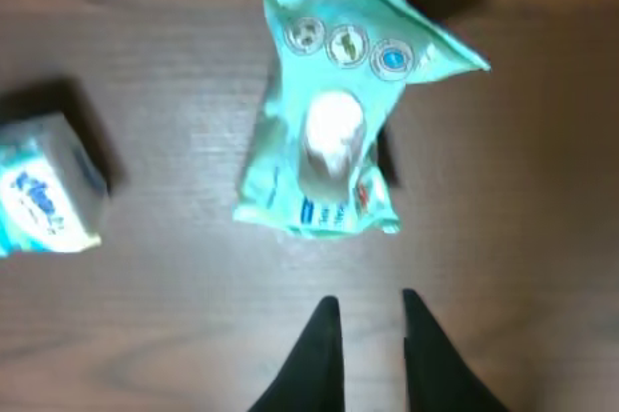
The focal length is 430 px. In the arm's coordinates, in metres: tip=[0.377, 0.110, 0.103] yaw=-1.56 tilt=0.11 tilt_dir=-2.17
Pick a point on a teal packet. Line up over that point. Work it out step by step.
Teal packet: pixel (20, 183)
Going straight down, the gripper lands at: (338, 128)
Offset right in the picture ≈ -0.120 m
Offset up in the picture ≈ -0.005 m
Picture right, in the arm's axes = (cos(yaw), sin(yaw)) = (cos(-1.56), sin(-1.56)) = (0.011, -1.000)
Picture up, in the arm's axes = (-sin(yaw), cos(yaw)) = (1.000, 0.011)
Move = offset right · picture right + offset up · picture up = -0.120 · (0.011, -1.000) + (-0.005) · (1.000, 0.011) = (-0.006, 0.120) m
Target = tip + move = (0.377, 0.110) + (-0.006, 0.120) = (0.371, 0.230) m
Distance to move = √((-0.006)² + 0.120²) = 0.120 m
Lined up to begin with (within 0.02 m)? 0.120 ≥ 0.02, so no
